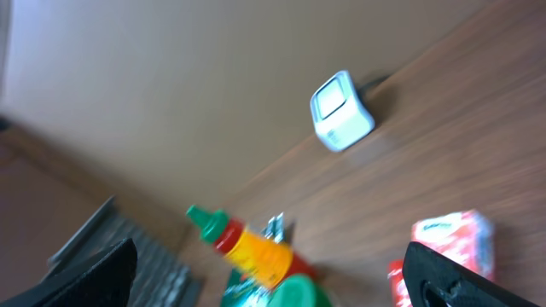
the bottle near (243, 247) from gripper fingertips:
10 inches
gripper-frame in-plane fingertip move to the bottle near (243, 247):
left 1 inch, down 6 inches
